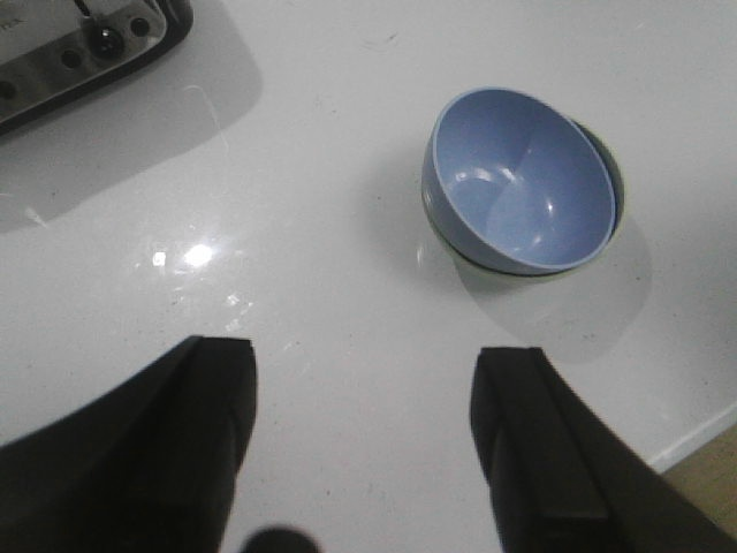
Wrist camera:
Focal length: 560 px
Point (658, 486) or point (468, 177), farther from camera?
point (468, 177)
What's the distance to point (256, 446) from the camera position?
approximately 379 millimetres
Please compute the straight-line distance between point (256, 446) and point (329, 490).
approximately 57 millimetres
